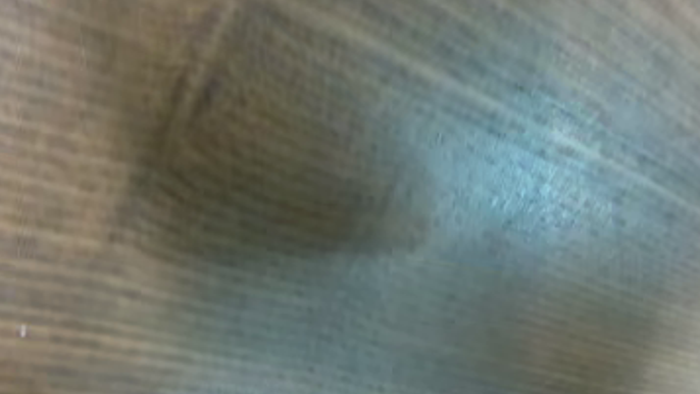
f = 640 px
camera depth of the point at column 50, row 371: 9.4 cm.
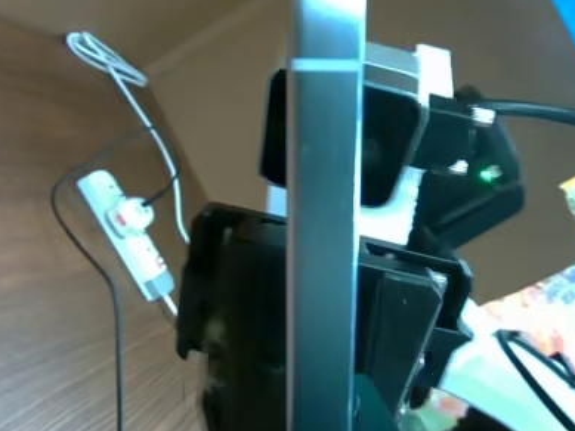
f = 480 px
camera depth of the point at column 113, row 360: 59.6 cm.
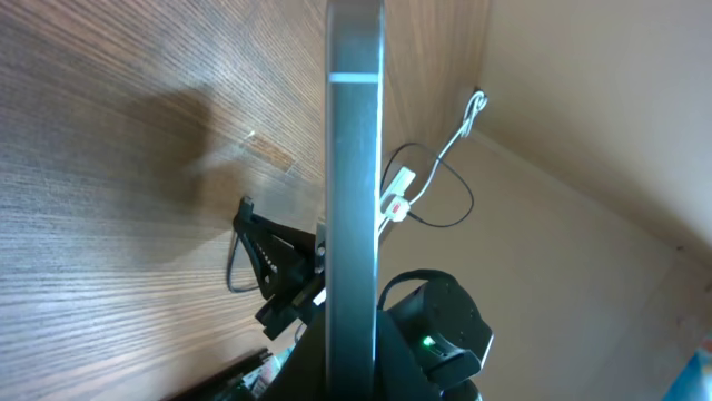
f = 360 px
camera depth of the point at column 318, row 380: 6.3 cm.
